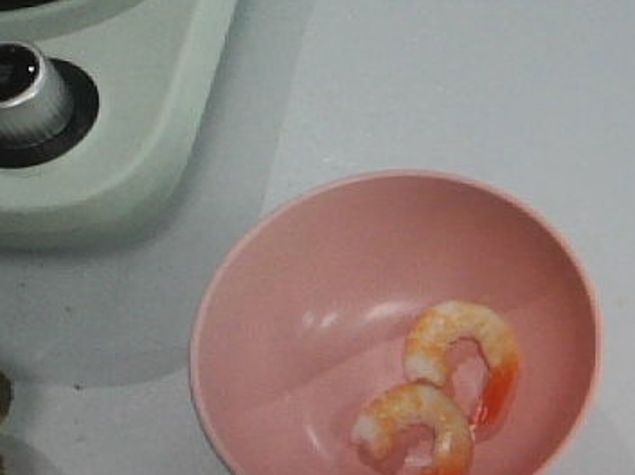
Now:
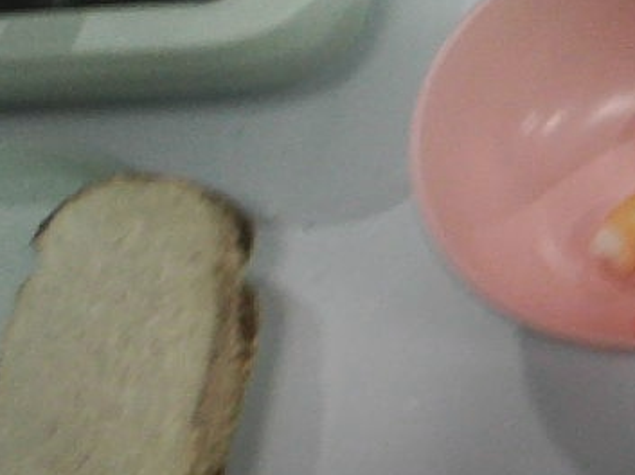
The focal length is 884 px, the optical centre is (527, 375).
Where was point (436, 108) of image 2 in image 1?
[216, 298]
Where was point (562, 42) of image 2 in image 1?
[341, 252]
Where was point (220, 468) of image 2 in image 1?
out of view
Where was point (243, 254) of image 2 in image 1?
out of view
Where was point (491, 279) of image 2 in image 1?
[249, 457]
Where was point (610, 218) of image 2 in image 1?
[372, 407]
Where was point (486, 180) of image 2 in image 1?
[259, 363]
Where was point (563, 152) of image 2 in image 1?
[336, 343]
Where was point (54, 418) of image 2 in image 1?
out of view
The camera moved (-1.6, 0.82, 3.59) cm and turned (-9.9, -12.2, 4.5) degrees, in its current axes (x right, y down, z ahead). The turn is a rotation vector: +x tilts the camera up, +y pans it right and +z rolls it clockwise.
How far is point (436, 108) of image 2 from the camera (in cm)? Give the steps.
In image 1: (216, 298)
Lens distortion: small
Without the rotation = (216, 298) rotated by (9.9, 12.2, -4.5) degrees = (399, 165)
Disparity in y = 165 − 108 = 57 px
Pixels from centre = 165 − 375 = -210 px
Depth = (focal length × move down − pixels from centre × move ahead) / disparity = (884 × 0.82 − (-210) × 3.59) / 57 = (724.88 − (-753.9)) / 57 = 1478.78 / 57 = 25.9 cm
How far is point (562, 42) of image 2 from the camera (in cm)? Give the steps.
In image 1: (341, 252)
Lens distortion: small
Without the rotation = (341, 252) rotated by (9.9, 12.2, -4.5) degrees = (514, 103)
Disparity in y = 103 − 42 = 61 px
Pixels from centre = 103 − 375 = -272 px
Depth = (focal length × move down − pixels from centre × move ahead) / disparity = (884 × 0.82 − (-272) × 3.59) / 61 = (724.88 − (-976.48)) / 61 = 1701.36 / 61 = 27.9 cm
